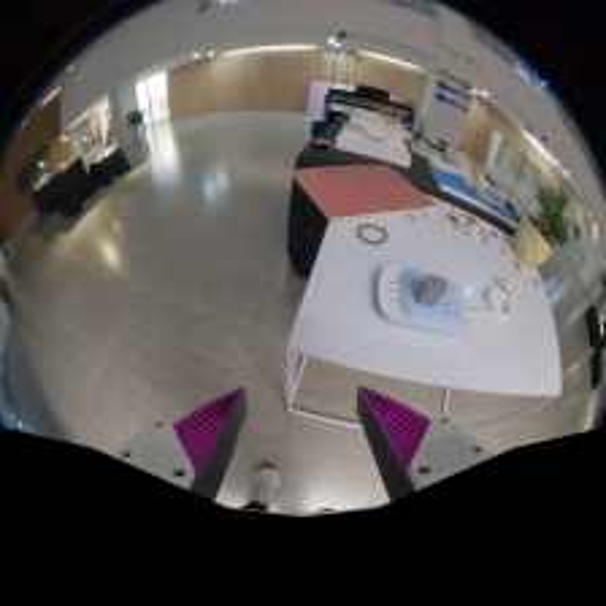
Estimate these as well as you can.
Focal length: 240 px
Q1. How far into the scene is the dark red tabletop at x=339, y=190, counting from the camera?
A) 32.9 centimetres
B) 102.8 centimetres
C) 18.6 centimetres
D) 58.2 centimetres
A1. D

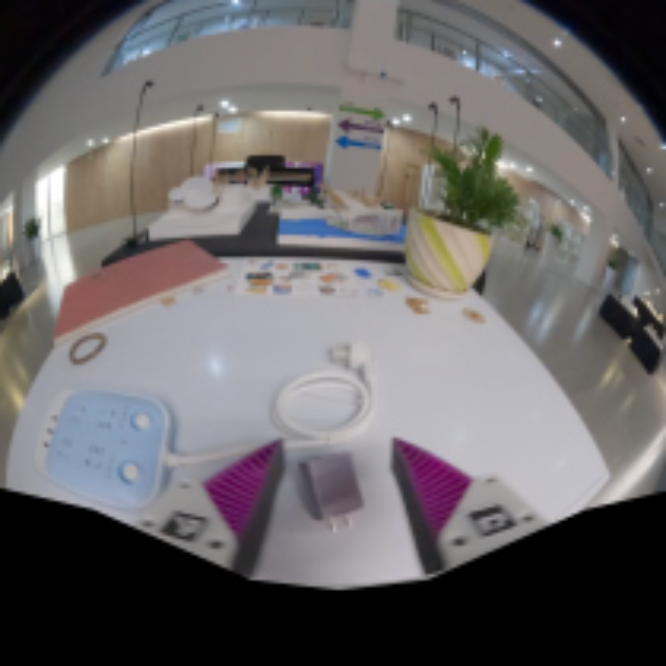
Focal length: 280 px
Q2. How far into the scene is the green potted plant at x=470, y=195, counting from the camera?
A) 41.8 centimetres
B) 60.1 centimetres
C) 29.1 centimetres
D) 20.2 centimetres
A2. A

